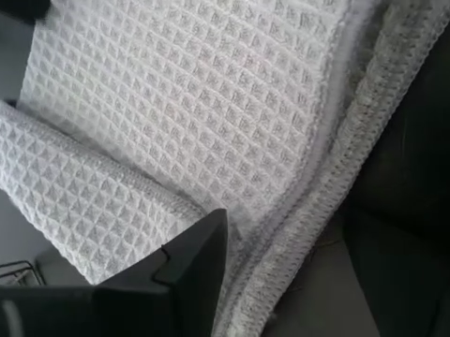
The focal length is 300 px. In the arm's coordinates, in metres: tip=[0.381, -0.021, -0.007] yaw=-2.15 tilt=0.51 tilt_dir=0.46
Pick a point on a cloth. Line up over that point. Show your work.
Cloth: at (232, 95)
Spot straight below the gripper: (289, 224)
Gap right in the image ≈ -0.020 m
Gap up in the image ≈ 0.047 m
Image right, in the arm's axes = (cos(yaw), sin(yaw)) = (cos(-2.15), sin(-2.15)) = (-0.547, -0.837)
Image up, in the arm's axes = (-sin(yaw), cos(yaw)) = (0.837, -0.547)
Move = gap right × image right + gap up × image up = -0.020 × (-0.547, -0.837) + 0.047 × (0.837, -0.547) = (0.050, -0.009) m
Goal = tip + move = (0.381, -0.021) + (0.050, -0.009) = (0.431, -0.030) m
Distance to move = √(0.050² + (-0.009)²) = 0.051 m
Lined up before the move (within 0.02 m)? 0.051 ≥ 0.02, so no
